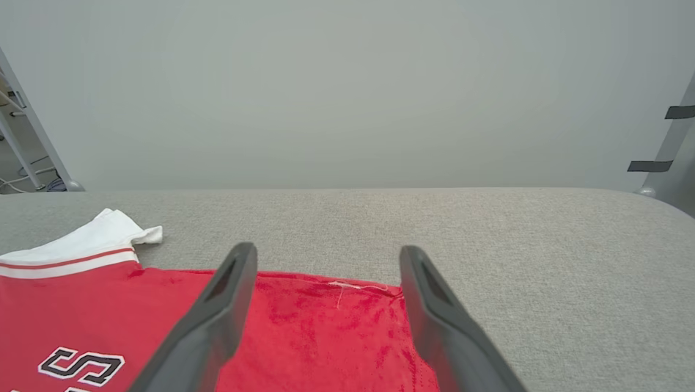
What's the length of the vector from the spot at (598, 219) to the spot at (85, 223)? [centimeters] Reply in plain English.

Between the spot at (598, 219) and the spot at (85, 223), the distance is 57.5 cm.

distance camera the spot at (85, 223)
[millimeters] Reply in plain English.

Seen from the camera, the spot at (85, 223) lies at a depth of 404 mm.

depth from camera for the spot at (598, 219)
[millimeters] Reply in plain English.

The depth of the spot at (598, 219) is 386 mm.

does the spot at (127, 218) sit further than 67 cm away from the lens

No

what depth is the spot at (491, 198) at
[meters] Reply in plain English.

From where the picture was taken, the spot at (491, 198) is about 0.427 m away.

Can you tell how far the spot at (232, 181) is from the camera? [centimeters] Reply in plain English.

The camera sees the spot at (232, 181) at a depth of 73.2 cm.

